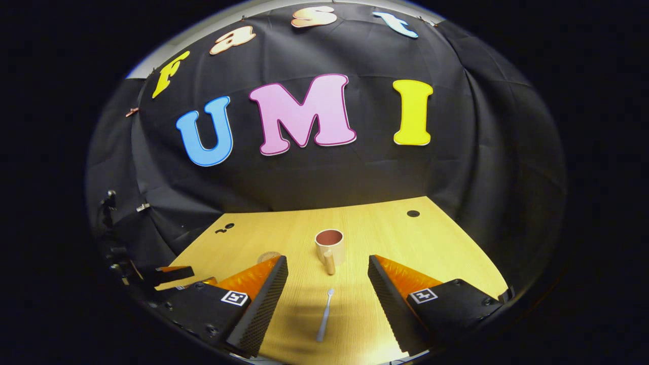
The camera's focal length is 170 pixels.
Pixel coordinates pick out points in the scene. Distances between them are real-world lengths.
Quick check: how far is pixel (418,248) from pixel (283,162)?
It's about 56.0 centimetres.
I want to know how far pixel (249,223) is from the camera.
The depth is 69.0 centimetres.
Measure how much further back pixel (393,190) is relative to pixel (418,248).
It's 27.7 centimetres farther away.
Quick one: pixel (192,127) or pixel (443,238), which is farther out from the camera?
It's pixel (192,127).
